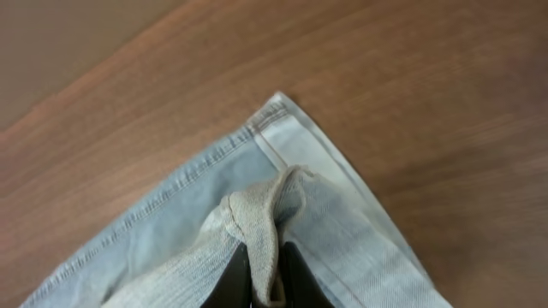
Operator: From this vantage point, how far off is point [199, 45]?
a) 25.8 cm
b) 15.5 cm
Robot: a
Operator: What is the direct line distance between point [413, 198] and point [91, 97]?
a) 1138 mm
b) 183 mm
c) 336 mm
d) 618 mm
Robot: c
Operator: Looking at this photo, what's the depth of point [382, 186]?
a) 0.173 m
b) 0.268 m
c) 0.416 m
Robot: a
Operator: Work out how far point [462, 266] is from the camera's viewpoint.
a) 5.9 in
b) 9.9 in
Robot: a
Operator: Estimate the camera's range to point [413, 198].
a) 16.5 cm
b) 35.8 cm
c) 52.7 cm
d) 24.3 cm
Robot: a
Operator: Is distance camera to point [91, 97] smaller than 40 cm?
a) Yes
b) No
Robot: a
